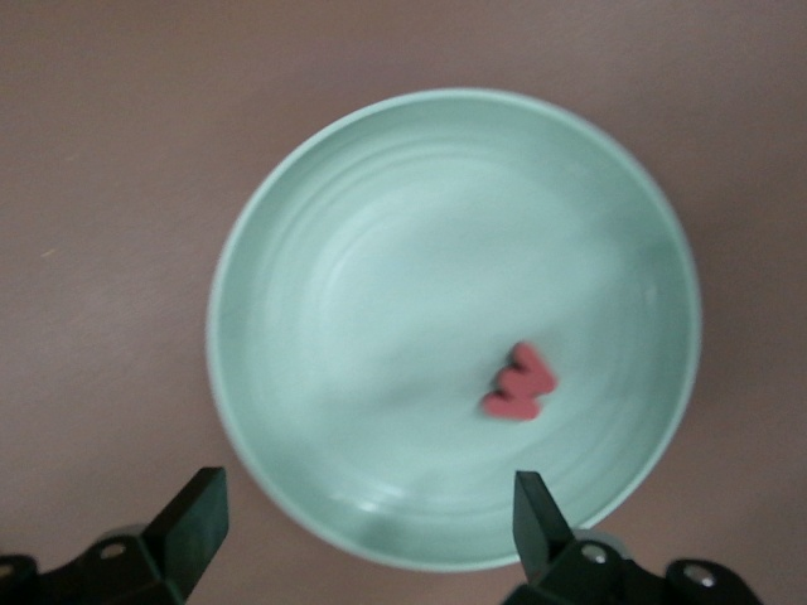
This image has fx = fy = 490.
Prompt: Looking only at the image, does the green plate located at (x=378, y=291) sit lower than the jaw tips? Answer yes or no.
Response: No.

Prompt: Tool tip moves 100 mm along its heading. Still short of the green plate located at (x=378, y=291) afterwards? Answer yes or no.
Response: No.

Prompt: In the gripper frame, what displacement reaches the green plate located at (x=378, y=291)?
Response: Left by 1 mm, then up by 59 mm, then forward by 58 mm.

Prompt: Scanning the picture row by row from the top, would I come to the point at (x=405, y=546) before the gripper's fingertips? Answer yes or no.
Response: No.

